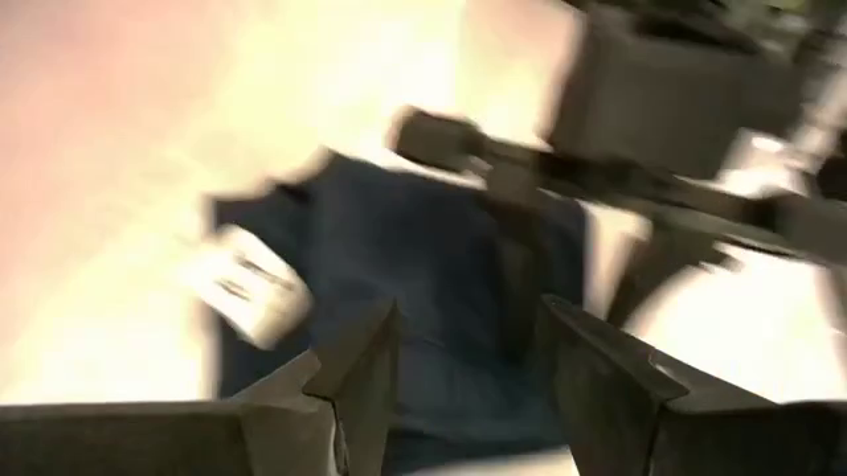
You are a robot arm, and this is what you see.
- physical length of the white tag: 6 centimeters.
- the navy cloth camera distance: 26 centimeters.
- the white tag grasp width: 4 centimeters.
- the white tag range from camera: 22 centimeters.
